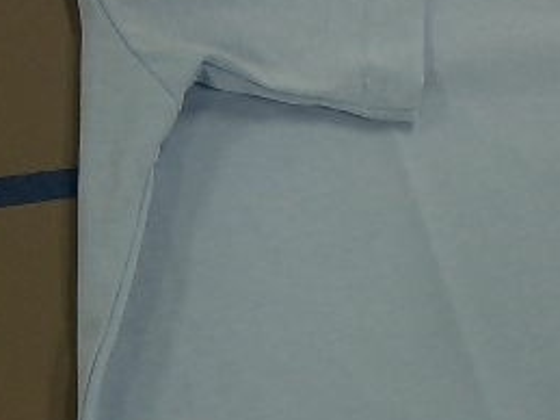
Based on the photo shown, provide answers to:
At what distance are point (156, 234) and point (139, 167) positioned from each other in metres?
0.022

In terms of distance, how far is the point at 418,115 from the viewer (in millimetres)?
353

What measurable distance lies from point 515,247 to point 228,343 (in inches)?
4.15

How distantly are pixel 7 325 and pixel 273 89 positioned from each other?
0.382ft

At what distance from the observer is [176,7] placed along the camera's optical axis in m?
0.343

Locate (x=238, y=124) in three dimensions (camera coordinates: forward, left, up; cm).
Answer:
(33.8, 1.4, 2.9)

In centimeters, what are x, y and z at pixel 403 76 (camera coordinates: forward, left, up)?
(35.4, -4.3, 4.6)

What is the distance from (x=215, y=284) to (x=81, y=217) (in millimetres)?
47

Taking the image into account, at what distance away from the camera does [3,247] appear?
307 millimetres

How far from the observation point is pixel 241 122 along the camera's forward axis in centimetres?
33.8

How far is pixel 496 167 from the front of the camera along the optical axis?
35.2 centimetres

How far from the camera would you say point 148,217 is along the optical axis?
318 millimetres

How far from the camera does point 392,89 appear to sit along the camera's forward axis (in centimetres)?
35.1

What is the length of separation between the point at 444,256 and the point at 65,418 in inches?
5.27

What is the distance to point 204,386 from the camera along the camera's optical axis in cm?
30.5

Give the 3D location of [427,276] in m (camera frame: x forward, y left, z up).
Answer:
(0.333, -0.048, -0.022)

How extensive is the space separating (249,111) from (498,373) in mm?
119

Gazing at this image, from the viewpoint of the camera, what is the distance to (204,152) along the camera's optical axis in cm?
33.2
